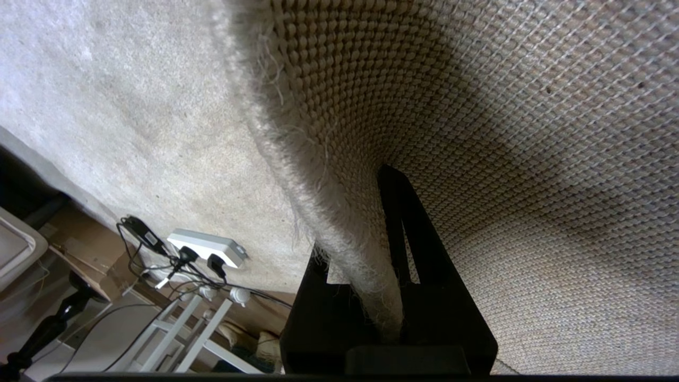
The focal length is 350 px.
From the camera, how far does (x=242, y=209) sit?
503mm

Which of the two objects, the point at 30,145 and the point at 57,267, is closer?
the point at 30,145

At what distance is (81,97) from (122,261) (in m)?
0.69

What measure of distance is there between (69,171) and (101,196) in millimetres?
80

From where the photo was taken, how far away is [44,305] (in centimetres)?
124.0

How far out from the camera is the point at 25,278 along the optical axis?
47.34 inches

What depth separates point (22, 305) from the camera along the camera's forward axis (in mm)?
1211

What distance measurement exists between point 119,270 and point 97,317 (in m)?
0.44

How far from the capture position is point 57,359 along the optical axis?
3.976 feet

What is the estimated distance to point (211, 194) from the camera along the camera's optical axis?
515 mm

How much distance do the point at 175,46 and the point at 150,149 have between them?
228mm

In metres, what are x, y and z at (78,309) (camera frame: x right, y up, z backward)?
(-0.915, -0.389, -1.218)

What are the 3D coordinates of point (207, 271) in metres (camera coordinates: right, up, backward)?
(-0.290, -0.160, -0.771)

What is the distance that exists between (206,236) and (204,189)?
0.579 feet

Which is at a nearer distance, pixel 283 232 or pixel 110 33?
pixel 110 33

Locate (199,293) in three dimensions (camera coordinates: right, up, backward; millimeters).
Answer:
(-388, -266, -975)

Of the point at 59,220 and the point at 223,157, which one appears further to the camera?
the point at 59,220

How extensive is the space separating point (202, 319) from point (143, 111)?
2.487 feet

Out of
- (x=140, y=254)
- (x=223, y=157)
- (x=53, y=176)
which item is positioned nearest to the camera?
(x=223, y=157)

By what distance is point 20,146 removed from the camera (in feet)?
2.48

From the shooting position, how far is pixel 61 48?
388 millimetres

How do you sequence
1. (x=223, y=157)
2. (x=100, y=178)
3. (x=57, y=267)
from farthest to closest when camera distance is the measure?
(x=57, y=267) → (x=100, y=178) → (x=223, y=157)

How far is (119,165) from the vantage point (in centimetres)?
59.3
